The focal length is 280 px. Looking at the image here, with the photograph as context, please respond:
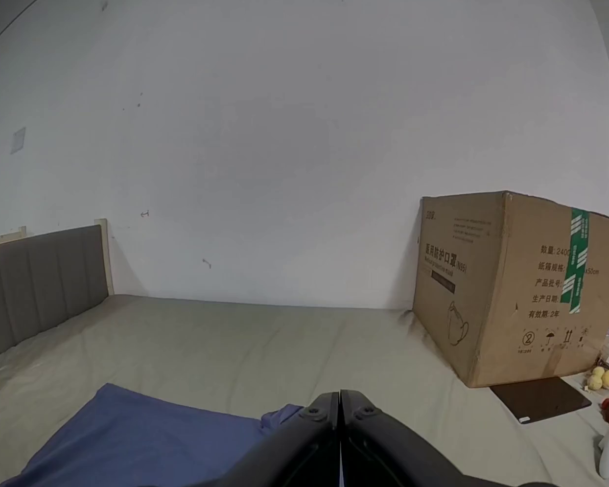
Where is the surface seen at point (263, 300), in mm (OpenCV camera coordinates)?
(-186, 248, 1205)

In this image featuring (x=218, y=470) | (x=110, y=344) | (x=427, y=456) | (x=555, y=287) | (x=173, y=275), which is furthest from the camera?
(x=173, y=275)

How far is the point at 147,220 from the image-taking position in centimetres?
120.9

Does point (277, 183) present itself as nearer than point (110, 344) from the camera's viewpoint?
No

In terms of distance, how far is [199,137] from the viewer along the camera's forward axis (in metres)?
1.142

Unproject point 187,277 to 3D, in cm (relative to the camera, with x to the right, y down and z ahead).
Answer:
(-54.4, 14.4, 122.4)

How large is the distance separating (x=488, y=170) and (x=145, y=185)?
5.177 ft

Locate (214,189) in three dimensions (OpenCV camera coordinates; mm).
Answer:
(-392, -237, 1164)

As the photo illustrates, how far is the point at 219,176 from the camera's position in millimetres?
1155

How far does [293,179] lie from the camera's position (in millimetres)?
1131

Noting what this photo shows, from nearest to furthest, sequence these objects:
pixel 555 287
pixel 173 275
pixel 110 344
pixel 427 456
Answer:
pixel 427 456
pixel 555 287
pixel 110 344
pixel 173 275

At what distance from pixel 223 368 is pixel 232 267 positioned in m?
0.583

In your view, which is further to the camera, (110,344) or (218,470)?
(110,344)

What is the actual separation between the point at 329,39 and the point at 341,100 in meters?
0.319

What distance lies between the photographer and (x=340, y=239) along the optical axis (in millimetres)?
1145

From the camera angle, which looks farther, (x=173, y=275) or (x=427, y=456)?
(x=173, y=275)

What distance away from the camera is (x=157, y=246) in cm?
122.0

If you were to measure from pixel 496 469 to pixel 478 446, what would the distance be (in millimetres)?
65

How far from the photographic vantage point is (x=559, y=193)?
3.297ft

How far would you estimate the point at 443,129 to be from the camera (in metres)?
1.043

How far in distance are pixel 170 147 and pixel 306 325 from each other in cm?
98.3

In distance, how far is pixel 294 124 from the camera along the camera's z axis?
1.102 metres

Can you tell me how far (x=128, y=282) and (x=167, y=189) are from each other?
516 millimetres
